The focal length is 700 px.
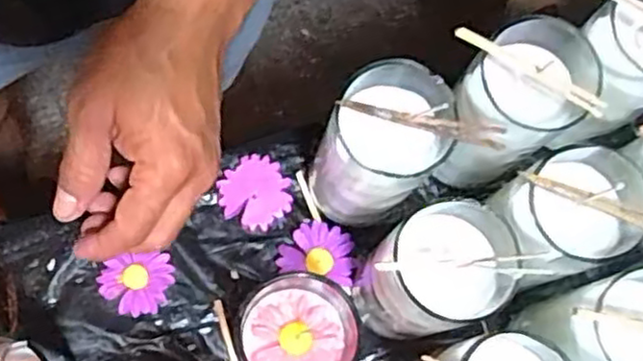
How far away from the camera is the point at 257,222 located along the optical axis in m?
0.49

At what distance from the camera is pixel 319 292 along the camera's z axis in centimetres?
42.0

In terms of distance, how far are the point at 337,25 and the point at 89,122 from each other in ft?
3.46

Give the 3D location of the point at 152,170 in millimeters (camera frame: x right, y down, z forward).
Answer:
(-84, -5, 340)

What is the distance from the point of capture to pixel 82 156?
352mm

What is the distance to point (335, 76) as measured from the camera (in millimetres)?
1323

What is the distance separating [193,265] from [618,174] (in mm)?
266

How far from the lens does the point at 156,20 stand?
0.35 meters

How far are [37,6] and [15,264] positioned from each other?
0.18 m

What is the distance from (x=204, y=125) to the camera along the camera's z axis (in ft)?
1.17

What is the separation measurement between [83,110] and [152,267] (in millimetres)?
152

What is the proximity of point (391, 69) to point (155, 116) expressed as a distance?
5.45 inches

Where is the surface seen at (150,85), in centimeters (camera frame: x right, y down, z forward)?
(-8.4, -4.5, 34.1)

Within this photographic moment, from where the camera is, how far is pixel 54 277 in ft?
1.51

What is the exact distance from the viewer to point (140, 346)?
1.506 ft

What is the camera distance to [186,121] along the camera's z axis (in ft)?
1.13

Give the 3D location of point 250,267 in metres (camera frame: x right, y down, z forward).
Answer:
(-0.051, 0.061, 0.487)

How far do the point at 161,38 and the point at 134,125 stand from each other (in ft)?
0.15
